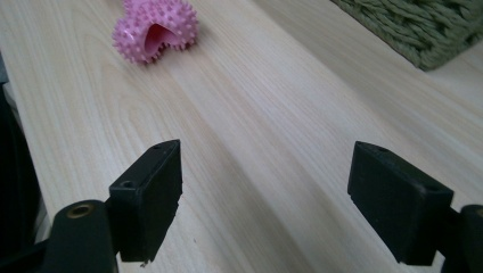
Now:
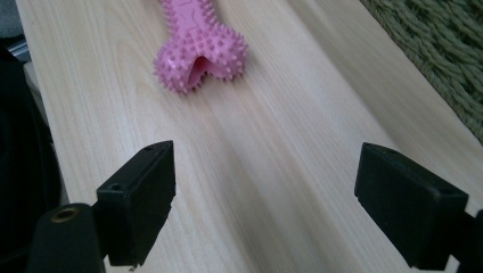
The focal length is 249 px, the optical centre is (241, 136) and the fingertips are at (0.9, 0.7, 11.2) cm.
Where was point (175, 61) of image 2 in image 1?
[130, 29]
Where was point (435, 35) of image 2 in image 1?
out of view
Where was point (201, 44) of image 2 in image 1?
[153, 13]
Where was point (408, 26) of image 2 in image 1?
out of view
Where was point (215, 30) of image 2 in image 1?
[165, 1]
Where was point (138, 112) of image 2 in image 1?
[103, 88]
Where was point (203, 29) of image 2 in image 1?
[154, 1]
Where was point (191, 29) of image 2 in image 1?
[144, 3]
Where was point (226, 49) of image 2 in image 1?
[174, 13]
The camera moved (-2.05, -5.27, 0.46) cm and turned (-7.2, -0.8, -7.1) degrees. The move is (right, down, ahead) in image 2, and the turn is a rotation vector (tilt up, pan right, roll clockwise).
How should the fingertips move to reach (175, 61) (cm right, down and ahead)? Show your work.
Same point in image 1: (130, 29)
Lens distortion: small
With the camera's turn undone = (130, 29) rotated by (7.2, 0.8, 7.1) degrees = (144, -23)
Parallax in y = -23 - 61 = -84 px
Pixels from centre = -23 - 136 = -159 px
Depth = (focal length * move down - pixels from centre * move ahead) / parallax = (249 * (-5.27) - (-159) * 0.46) / (-84) = (-1312.23 - (-73.14)) / (-84) = -1239.09 / (-84) = 14.8 cm
Right of the camera = (x - centre x) * depth / focal length = (175 - 241) * 14.8 / 249 = -3.9 cm
Down from the camera = (y - centre y) * depth / focal length = (61 - 136) * 14.8 / 249 = -4.5 cm
Offset = (right, down, depth) - fingertips = (-3.9, -4.5, 14.8) - (0.9, 0.7, 11.2) = (-4.8, -5.2, 3.6) cm
Between the fingers? no
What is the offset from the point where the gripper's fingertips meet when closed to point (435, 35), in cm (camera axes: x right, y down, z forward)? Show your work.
Same point in image 1: out of view, so can't triangulate
Depth ~ 13.4 cm
Right of the camera ~ 10.6 cm
Down from the camera ~ -5.5 cm
Offset = (right, down, depth) - fingertips = (10.6, -5.5, 13.4) - (0.9, 0.7, 11.2) = (9.7, -6.2, 2.2) cm
Between the fingers? no
